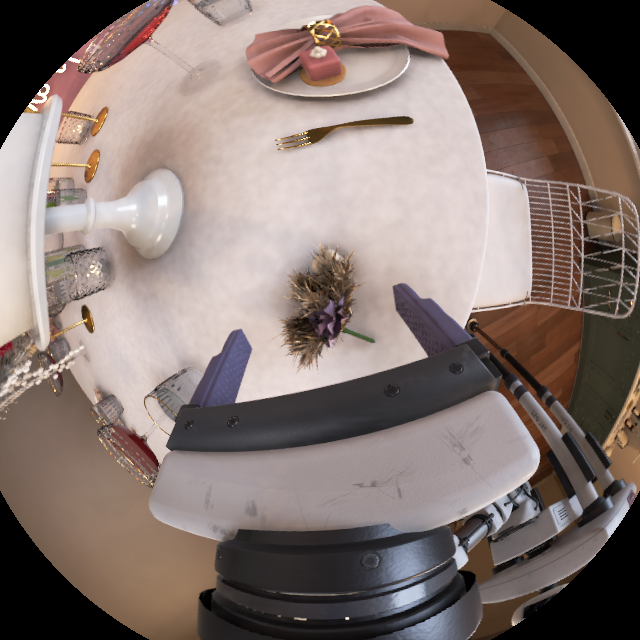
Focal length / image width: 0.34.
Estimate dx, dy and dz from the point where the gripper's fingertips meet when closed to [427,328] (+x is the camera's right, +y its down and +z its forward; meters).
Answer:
(0.053, 0.005, -0.056)

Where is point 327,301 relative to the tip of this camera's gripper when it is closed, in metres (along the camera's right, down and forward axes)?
(0.008, -0.014, 0.024)

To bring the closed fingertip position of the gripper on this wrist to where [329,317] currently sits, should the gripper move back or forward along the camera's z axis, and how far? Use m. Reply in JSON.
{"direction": "forward", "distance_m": 0.032}

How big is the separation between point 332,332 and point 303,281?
51 mm

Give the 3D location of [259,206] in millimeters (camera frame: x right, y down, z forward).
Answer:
(-65, -122, 207)

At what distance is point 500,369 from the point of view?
0.613m

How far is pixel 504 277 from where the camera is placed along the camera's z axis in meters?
0.485

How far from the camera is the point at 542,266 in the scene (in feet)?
3.331

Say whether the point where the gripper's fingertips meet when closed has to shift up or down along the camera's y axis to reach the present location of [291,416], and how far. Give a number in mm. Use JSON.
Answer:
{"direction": "down", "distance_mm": 29}

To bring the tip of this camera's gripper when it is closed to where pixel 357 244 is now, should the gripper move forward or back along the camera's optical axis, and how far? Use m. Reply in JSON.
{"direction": "forward", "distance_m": 0.056}

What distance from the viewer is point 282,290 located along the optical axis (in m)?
0.236

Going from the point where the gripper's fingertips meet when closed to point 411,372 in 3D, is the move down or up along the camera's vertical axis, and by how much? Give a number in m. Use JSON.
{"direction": "down", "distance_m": 0.016}

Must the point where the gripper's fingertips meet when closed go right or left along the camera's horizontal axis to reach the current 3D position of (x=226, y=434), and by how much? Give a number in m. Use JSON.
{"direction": "left", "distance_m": 0.028}

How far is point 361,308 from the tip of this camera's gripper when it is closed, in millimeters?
92

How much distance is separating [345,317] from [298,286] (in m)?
0.052

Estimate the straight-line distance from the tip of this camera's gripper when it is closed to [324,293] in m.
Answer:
0.042

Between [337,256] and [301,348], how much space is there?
0.292ft

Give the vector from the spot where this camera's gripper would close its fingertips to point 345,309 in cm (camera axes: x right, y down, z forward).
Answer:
(2.5, -0.9, 4.5)

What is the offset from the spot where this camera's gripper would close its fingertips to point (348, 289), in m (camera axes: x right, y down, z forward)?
(0.025, -0.025, 0.029)

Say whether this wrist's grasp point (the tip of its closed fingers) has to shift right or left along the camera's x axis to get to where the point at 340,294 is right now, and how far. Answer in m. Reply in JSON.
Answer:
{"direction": "right", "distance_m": 0.019}
